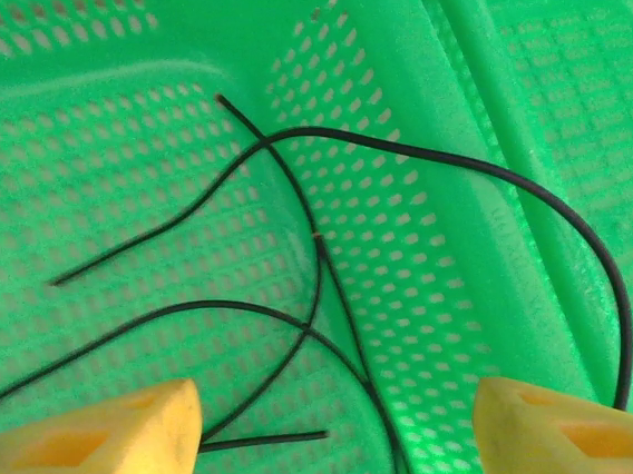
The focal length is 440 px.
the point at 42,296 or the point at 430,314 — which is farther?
the point at 42,296

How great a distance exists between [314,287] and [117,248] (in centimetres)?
8.5

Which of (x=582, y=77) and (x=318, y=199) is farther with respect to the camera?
(x=582, y=77)

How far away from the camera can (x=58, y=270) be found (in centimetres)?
17.8

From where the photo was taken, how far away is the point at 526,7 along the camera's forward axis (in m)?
0.26

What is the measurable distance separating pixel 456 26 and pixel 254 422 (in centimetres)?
17.0

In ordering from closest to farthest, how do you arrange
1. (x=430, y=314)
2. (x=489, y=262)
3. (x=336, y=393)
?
(x=489, y=262), (x=430, y=314), (x=336, y=393)

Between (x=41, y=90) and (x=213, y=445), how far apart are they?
0.539 ft

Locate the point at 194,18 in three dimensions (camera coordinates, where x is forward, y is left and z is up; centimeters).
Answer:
(18.6, 5.2, 9.3)

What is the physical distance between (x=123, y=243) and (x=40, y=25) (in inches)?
3.49

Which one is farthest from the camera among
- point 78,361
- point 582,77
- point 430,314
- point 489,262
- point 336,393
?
point 582,77

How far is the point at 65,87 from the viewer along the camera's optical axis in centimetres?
18.9

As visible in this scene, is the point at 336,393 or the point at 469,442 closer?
the point at 469,442

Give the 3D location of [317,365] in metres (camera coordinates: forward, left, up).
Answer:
(0.195, 0.000, -0.057)

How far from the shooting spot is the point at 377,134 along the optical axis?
146mm

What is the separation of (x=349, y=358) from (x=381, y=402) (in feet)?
0.08

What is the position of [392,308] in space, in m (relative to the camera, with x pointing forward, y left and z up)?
(0.169, -0.030, -0.028)

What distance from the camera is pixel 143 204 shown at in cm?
19.0

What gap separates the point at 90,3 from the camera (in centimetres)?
16.9

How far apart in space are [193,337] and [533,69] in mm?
242

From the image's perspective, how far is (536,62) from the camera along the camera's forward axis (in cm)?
25.9

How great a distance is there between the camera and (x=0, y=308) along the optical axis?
17.2cm

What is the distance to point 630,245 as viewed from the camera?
0.25 meters
